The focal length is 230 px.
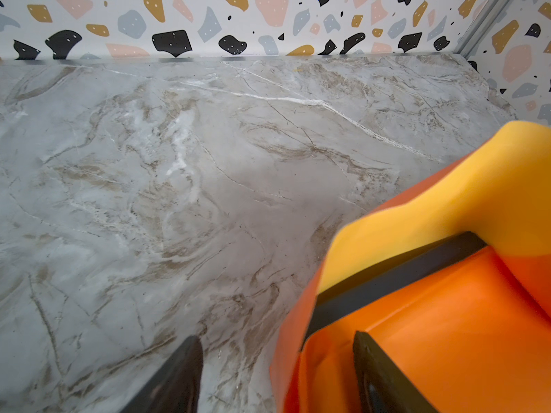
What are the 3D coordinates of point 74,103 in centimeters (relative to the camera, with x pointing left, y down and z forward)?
(25.5, -12.3, 30.5)

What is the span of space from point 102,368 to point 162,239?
106 millimetres

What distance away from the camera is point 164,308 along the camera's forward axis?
205 mm

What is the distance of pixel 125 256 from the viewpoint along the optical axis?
222 millimetres

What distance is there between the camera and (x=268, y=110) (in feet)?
1.153

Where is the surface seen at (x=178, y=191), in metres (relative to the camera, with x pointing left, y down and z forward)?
(0.109, -0.015, 0.264)

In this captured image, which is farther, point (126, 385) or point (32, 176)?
point (32, 176)

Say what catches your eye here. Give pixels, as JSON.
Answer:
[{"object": "thin dark strip", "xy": [399, 275]}]

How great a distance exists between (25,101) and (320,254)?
1.308 ft

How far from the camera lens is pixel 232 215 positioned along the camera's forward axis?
10.20 inches

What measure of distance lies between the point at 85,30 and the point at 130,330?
15.89 inches

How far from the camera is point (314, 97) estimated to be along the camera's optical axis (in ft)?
1.265

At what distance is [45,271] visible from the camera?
20.7 cm

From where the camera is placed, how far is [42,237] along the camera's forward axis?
0.723ft

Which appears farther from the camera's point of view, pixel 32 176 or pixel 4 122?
pixel 4 122

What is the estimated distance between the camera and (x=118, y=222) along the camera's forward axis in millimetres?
237

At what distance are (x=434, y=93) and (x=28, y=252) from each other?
0.628 meters

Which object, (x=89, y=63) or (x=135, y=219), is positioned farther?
(x=89, y=63)
